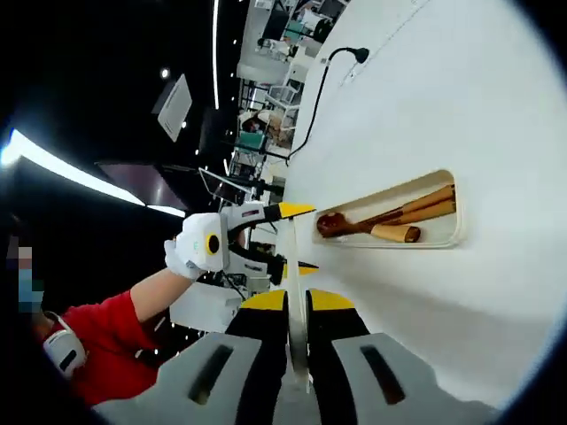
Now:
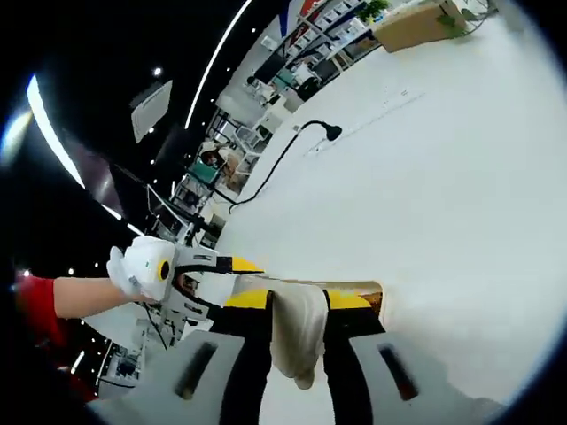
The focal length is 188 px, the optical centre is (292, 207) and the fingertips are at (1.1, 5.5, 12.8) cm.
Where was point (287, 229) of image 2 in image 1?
[345, 158]
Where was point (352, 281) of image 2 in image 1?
[422, 175]
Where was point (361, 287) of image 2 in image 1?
[431, 184]
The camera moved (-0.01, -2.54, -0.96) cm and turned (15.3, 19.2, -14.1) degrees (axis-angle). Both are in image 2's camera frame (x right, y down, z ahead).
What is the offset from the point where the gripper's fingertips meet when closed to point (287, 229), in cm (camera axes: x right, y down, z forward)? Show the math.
Match in image 1: (345, 158)
Lens distortion: too large to triangulate
Depth: about 33.2 cm
Right of the camera = (x - centre x) * depth / focal length = (287 - 292) * 33.2 / 188 = -0.9 cm
Down from the camera = (y - centre y) * depth / focal length = (229 - 207) * 33.2 / 188 = 3.9 cm
From the fingertips = (right, down, depth) - fingertips = (-0.9, 3.9, 33.2) - (1.1, 5.5, 12.8) = (-2.0, -1.6, 20.4) cm
Would the fingertips close on that exact spot? no
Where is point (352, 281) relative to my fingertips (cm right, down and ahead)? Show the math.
Match in image 1: (422, 175)
Lens distortion: too large to triangulate
Depth: about 15.0 cm
Right of the camera: about 5.2 cm
Down from the camera: about 6.5 cm
From the fingertips = (right, down, depth) - fingertips = (5.2, 6.5, 15.0) - (1.1, 5.5, 12.8) = (4.1, 1.0, 2.2) cm
Would the fingertips close on that exact spot? no
